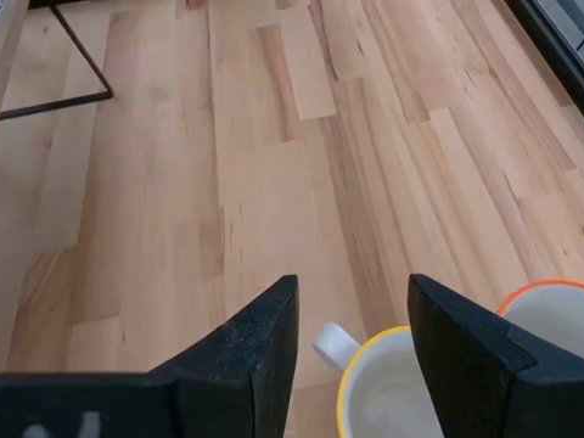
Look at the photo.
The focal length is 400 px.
Which vertical adjustment, up or down in the camera picture, aims the jaws straight at the mug @ column 560, row 309? -> Down
What's the horizontal offset of the mug @ column 560, row 309 from the tool tip in this view? Roughly is fine. -> 131 millimetres right
How much reach is still needed along the approach axis to get level with the mug @ column 560, row 309? Roughly is fine. -> 103 millimetres
